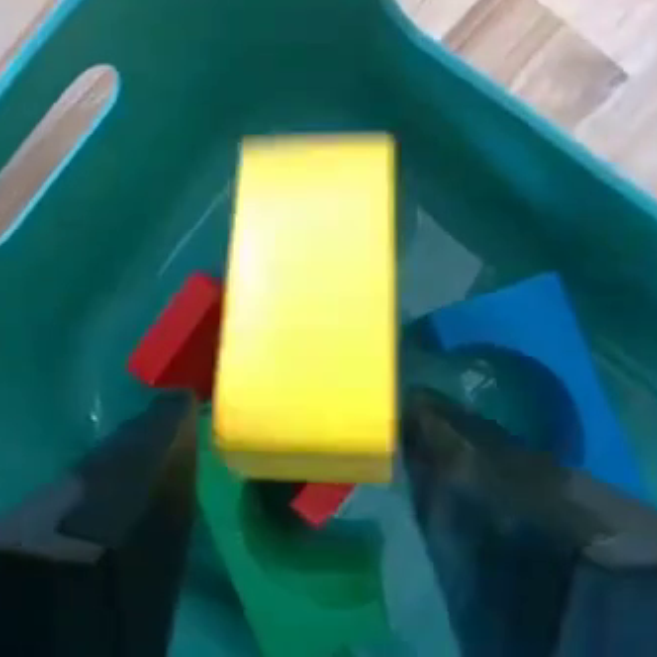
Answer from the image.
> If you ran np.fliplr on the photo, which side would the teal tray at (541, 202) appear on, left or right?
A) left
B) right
A
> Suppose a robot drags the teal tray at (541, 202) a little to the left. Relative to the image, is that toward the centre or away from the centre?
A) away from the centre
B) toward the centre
B
